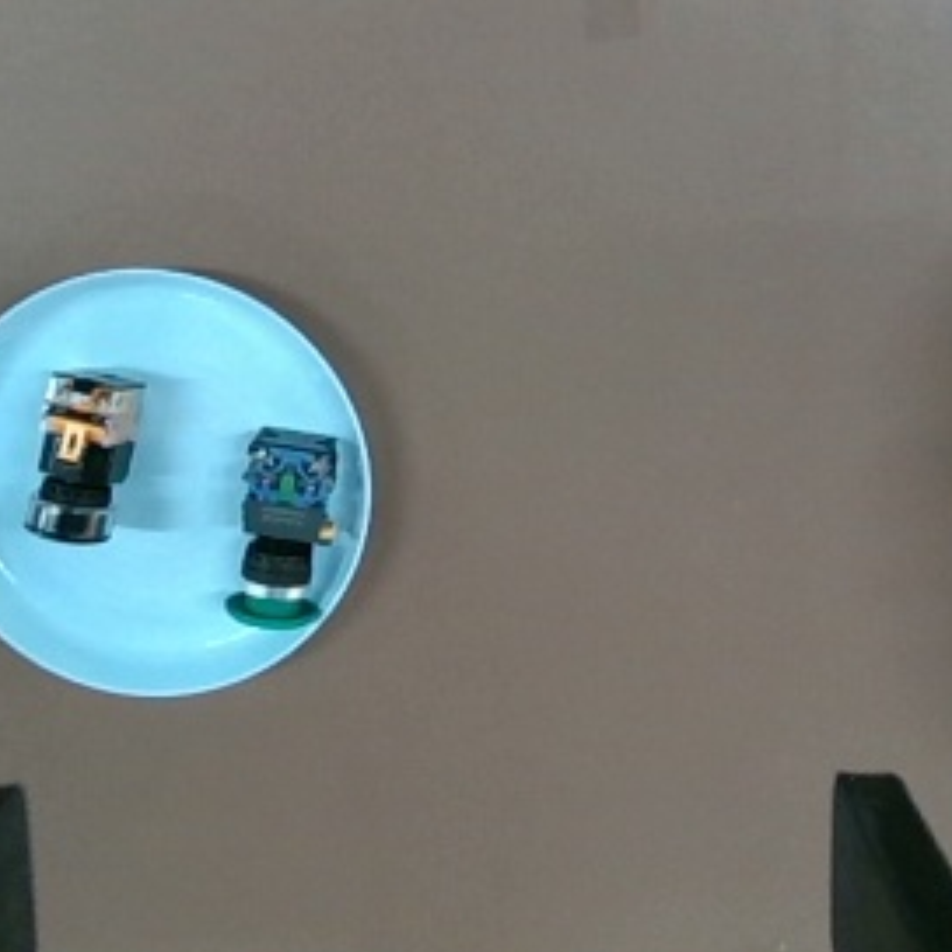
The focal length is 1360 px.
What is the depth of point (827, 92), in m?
0.56
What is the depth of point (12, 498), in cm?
58.0
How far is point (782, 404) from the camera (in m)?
0.58
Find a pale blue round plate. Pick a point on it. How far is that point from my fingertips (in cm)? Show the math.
Where the fingertips would meet: pixel (440, 804), depth ≈ 16.4 cm
Pale blue round plate: pixel (120, 617), depth ≈ 58.9 cm
Ahead = object depth - fingertip depth = 58.9 - 16.4 = 42.5 cm
Right of the fingertips ≈ -16.6 cm
Down from the fingertips ≈ 7.9 cm
Total distance = √(ahead² + right² + down²) = √(42.5² + (-16.6)² + 7.9²) = 46.3 cm
